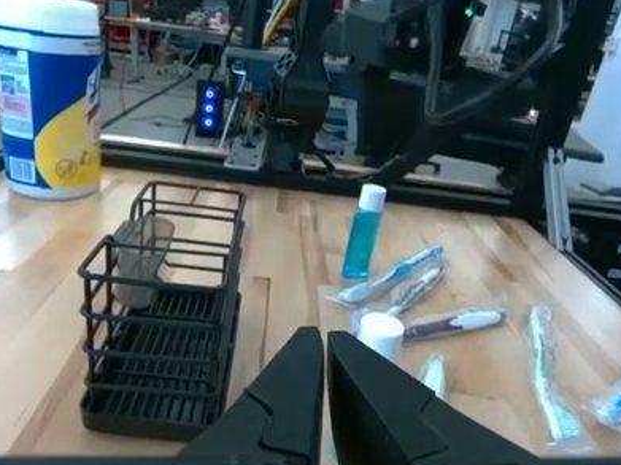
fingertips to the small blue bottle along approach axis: 15in.
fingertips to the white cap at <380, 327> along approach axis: 6in.
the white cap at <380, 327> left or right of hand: Right.
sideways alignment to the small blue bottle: Right by 3in.
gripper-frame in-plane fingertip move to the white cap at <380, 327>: Right by 2in; down by 3in.
